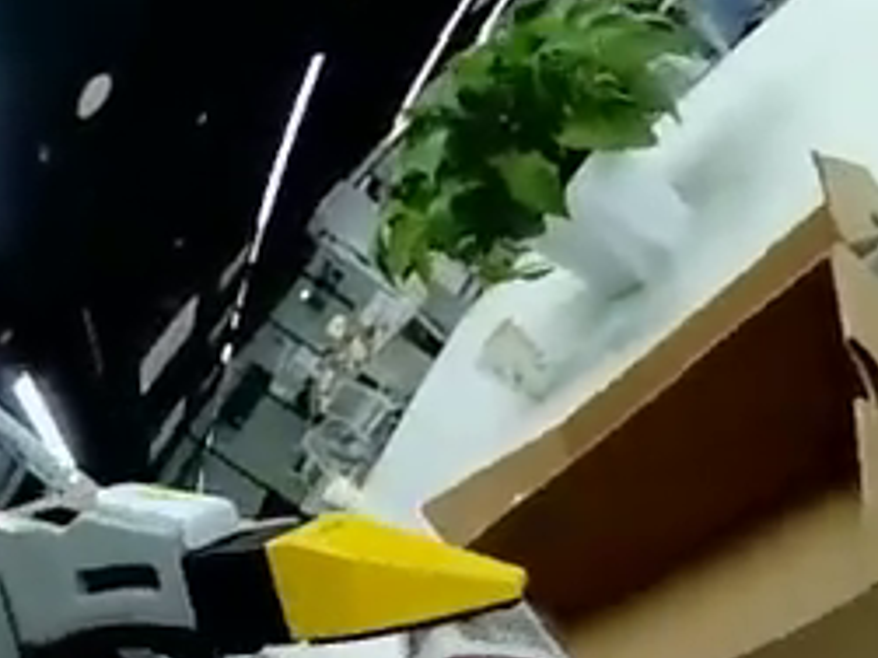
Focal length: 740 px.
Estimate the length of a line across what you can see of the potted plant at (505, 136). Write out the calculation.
Physical size ~ 23.5 cm
Endpoints: (403, 133), (652, 142)
Apparent size = sqrt((652 - 403)**2 + (142 - 133)**2) = 249 px
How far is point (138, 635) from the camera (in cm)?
14.2
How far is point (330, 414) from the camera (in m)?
5.372
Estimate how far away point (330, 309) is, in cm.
525.6
